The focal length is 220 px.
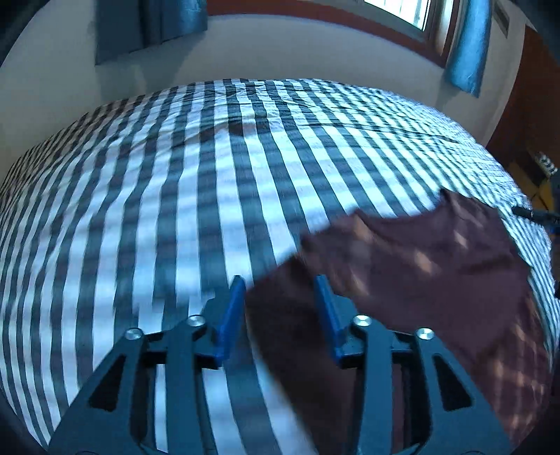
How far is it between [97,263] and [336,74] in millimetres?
861

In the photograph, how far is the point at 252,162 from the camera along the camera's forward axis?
261 millimetres

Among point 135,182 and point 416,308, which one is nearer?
point 416,308

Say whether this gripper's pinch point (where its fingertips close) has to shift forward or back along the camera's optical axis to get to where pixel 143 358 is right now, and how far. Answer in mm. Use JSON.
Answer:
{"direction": "back", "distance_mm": 76}

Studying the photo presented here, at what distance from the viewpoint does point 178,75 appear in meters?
0.474

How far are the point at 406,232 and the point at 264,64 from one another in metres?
0.648

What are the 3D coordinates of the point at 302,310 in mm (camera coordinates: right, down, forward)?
(17, 59, 148)

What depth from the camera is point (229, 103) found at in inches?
13.41

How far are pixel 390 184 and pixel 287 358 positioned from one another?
0.824ft

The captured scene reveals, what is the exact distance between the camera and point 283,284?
0.540 feet

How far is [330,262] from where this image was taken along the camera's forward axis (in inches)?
6.75

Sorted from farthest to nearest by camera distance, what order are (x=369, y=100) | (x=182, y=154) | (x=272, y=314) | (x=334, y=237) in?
(x=369, y=100) → (x=182, y=154) → (x=334, y=237) → (x=272, y=314)

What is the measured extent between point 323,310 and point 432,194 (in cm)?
29.0

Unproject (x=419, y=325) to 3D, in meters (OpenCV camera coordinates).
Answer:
(0.125, 0.086, 0.148)

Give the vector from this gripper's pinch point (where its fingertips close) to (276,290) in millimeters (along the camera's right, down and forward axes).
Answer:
(-2, 13, 32)

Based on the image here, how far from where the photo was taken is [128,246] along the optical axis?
177 mm

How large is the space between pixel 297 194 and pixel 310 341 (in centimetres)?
15.4

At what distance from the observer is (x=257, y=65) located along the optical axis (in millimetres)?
538

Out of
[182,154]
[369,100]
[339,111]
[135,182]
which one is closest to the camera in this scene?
[135,182]

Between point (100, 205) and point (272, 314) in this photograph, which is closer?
point (272, 314)

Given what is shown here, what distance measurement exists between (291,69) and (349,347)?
2.526 feet

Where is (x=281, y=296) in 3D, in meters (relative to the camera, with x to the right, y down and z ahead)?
(0.002, 0.052, 0.158)

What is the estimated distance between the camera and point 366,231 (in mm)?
207

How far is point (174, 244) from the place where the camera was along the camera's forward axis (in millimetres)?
186

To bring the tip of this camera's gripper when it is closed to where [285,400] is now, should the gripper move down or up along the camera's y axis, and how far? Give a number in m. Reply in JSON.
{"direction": "down", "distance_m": 0.086}

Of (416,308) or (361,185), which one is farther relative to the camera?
(361,185)

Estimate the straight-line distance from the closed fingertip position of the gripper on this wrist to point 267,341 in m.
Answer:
0.050
